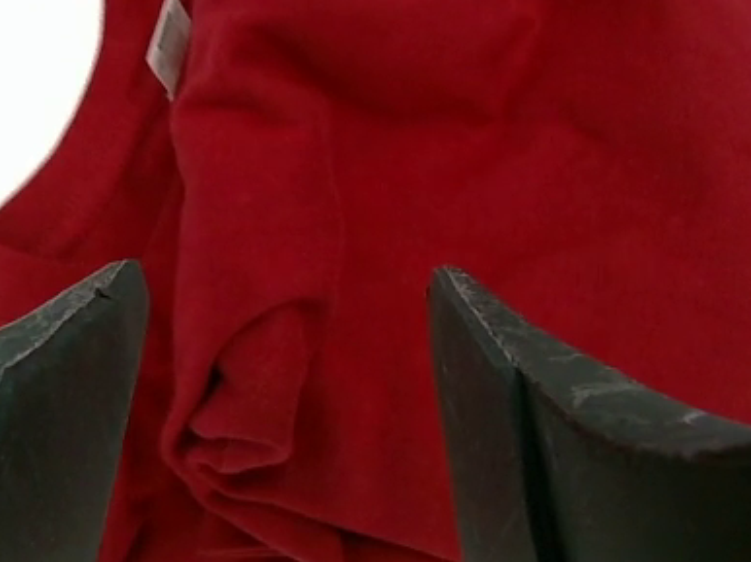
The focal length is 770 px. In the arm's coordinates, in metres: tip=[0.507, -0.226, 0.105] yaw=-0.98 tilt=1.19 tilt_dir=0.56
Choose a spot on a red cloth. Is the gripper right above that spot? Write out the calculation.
Red cloth: at (491, 30)
Going straight down, the gripper lands at: (281, 297)
Error right in the image ≈ 0.063 m
Error up in the image ≈ 0.089 m
Image right, in the arm's axes = (cos(yaw), sin(yaw)) = (cos(-0.98), sin(-0.98)) = (0.557, -0.830)
Image up, in the arm's axes = (-sin(yaw), cos(yaw)) = (0.830, 0.557)
Move = error right × image right + error up × image up = 0.063 × (0.557, -0.830) + 0.089 × (0.830, 0.557) = (0.109, -0.003) m
Goal = tip + move = (0.507, -0.226) + (0.109, -0.003) = (0.616, -0.229) m
Distance to move = √(0.109² + (-0.003)²) = 0.109 m
Lined up (within 0.02 m)? 0.109 ≥ 0.02, so no
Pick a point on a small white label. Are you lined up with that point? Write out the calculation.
Small white label: at (172, 35)
Going straight down, the gripper lands at: (281, 297)
Error right in the image ≈ -0.034 m
Error up in the image ≈ 0.089 m
Image right, in the arm's axes = (cos(yaw), sin(yaw)) = (cos(-0.98), sin(-0.98)) = (0.557, -0.830)
Image up, in the arm's axes = (-sin(yaw), cos(yaw)) = (0.830, 0.557)
Move = error right × image right + error up × image up = -0.034 × (0.557, -0.830) + 0.089 × (0.830, 0.557) = (0.055, 0.078) m
Goal = tip + move = (0.507, -0.226) + (0.055, 0.078) = (0.562, -0.148) m
Distance to move = √(0.055² + 0.078²) = 0.095 m
Lined up (within 0.02 m)? 0.095 ≥ 0.02, so no
